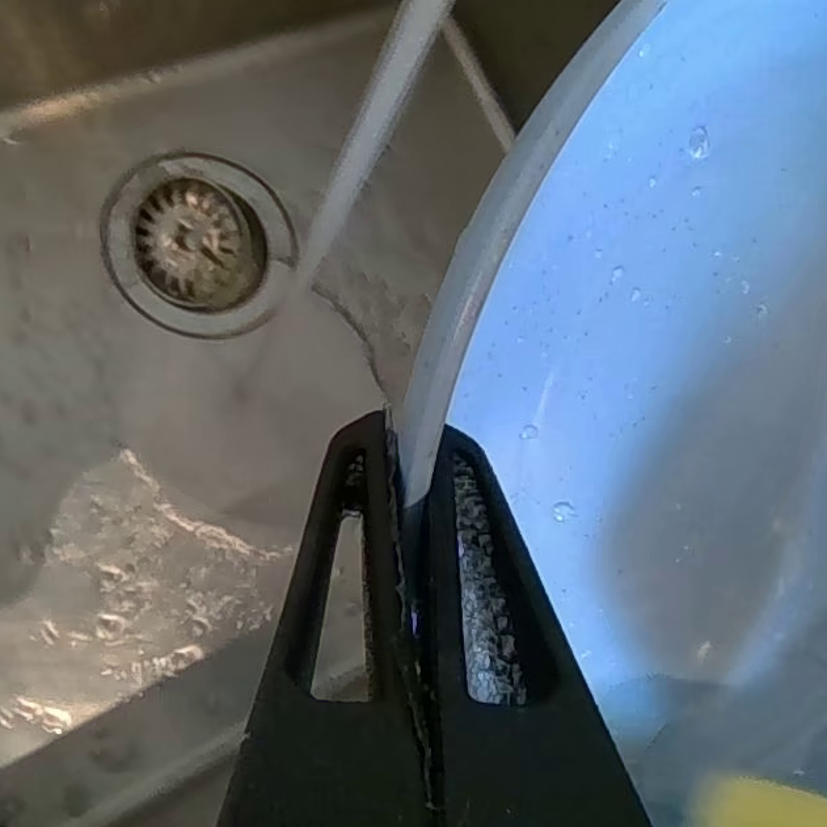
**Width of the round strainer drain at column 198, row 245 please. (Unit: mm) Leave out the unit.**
113

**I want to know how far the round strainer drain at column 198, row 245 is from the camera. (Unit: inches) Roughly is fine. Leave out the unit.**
20

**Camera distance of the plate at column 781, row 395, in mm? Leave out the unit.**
181

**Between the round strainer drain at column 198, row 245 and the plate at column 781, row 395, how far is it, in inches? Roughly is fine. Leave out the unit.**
16

